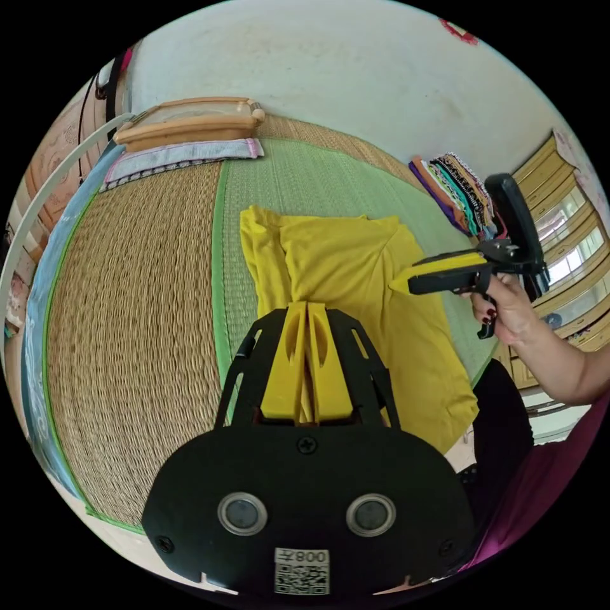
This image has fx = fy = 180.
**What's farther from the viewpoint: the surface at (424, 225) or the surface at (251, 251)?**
the surface at (424, 225)

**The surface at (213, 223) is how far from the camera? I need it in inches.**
11.0 in

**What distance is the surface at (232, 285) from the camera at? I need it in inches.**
10.0 in

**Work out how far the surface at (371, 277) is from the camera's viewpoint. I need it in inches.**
12.9 in

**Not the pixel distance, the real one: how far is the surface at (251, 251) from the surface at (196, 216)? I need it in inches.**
5.8 in

